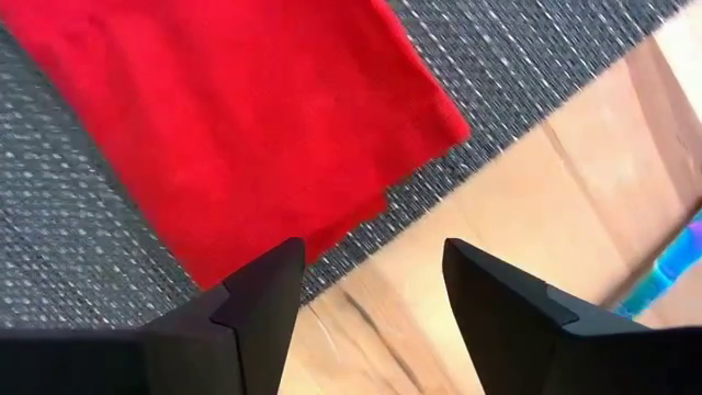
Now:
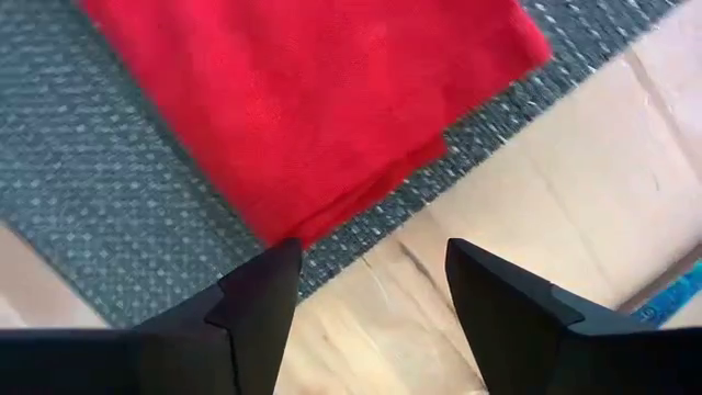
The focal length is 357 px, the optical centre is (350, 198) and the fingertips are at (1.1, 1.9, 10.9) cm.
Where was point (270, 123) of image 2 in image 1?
[219, 181]
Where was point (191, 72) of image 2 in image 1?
[144, 127]
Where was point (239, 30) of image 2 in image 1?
[193, 92]
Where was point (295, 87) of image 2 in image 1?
[243, 150]
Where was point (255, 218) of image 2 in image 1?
[202, 270]
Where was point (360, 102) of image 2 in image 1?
[305, 163]
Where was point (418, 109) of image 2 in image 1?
[359, 171]
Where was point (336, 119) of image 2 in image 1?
[282, 177]
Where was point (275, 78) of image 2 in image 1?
[223, 142]
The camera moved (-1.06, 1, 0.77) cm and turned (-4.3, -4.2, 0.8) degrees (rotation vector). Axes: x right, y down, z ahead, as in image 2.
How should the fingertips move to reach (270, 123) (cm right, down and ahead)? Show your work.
In image 1: (219, 181)
Lens distortion: small
With the camera's turn undone = (219, 181) rotated by (4.3, 4.2, -0.8) degrees = (247, 156)
Parallax in y = 156 - 123 = 33 px
Pixels from centre = 156 - 198 = -42 px
Depth = (focal length * move down - pixels from centre * move ahead) / parallax = (357 * 1 - (-42) * 0.77) / 33 = (357 - (-32.34)) / 33 = 389.34 / 33 = 11.8 cm
Right of the camera = (x - centre x) * depth / focal length = (270 - 350) * 11.8 / 357 = -2.6 cm
Down from the camera = (y - centre y) * depth / focal length = (123 - 198) * 11.8 / 357 = -2.5 cm
From the fingertips = (right, down, depth) - fingertips = (-2.6, -2.5, 11.8) - (1.1, 1.9, 10.9) = (-3.7, -4.4, 0.9) cm
Between the fingers? no
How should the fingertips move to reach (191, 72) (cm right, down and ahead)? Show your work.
In image 1: (144, 127)
Lens distortion: small
With the camera's turn undone = (144, 127) rotated by (4.3, 4.2, -0.8) degrees = (173, 105)
Parallax in y = 105 - 72 = 33 px
Pixels from centre = 105 - 198 = -93 px
Depth = (focal length * move down - pixels from centre * move ahead) / parallax = (357 * 1 - (-93) * 0.77) / 33 = (357 - (-71.61)) / 33 = 428.61 / 33 = 13.0 cm
Right of the camera = (x - centre x) * depth / focal length = (191 - 350) * 13.0 / 357 = -5.8 cm
Down from the camera = (y - centre y) * depth / focal length = (72 - 198) * 13.0 / 357 = -4.6 cm
From the fingertips = (right, down, depth) - fingertips = (-5.8, -4.6, 13.0) - (1.1, 1.9, 10.9) = (-6.9, -6.5, 2.1) cm
Between the fingers? no
